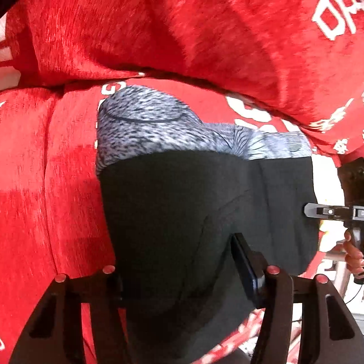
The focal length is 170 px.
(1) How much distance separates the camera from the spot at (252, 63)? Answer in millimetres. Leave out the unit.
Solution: 199
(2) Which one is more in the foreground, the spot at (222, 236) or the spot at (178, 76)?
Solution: spot at (222, 236)
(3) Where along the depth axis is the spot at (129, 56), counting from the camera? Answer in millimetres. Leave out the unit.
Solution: 175
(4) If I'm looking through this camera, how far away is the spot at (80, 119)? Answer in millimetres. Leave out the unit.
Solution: 176
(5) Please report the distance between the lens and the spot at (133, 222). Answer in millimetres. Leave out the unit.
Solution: 88
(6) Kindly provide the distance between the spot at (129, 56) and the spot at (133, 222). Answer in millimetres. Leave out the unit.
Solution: 210
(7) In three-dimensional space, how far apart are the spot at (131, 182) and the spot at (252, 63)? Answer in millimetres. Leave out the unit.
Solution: 245
